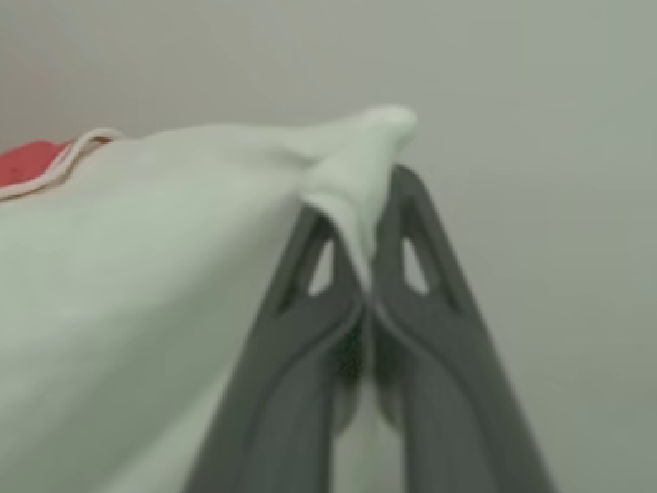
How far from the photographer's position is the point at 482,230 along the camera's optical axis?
1.222ft

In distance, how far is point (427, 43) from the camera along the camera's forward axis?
339 millimetres

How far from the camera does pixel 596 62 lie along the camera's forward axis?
1.063 ft

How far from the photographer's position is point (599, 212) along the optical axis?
35.4 centimetres

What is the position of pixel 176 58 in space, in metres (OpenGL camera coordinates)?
(-0.070, 0.087, -0.372)

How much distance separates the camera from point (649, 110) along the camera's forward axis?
1.076 feet

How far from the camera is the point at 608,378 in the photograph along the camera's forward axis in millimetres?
392

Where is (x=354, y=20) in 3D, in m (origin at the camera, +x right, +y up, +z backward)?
(0.011, 0.097, -0.342)

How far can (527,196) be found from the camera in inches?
14.14

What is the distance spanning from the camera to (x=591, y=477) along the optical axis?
1.378ft

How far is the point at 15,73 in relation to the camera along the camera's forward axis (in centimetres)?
39.7
